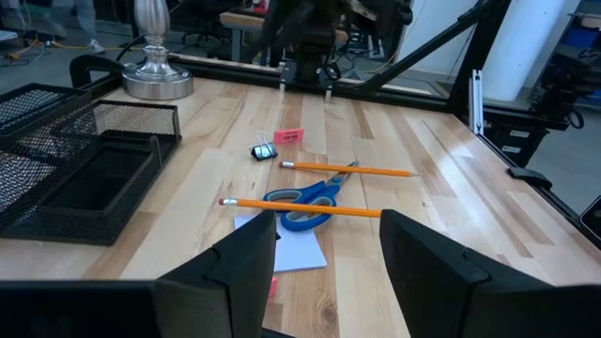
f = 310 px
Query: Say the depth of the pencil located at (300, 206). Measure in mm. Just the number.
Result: 315
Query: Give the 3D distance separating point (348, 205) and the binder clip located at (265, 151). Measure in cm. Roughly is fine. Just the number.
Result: 14
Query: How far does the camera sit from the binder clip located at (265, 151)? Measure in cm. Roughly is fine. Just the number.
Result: 43
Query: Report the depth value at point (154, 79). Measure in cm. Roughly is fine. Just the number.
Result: 55
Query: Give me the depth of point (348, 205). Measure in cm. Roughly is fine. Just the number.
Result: 37
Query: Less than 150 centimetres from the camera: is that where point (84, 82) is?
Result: Yes.
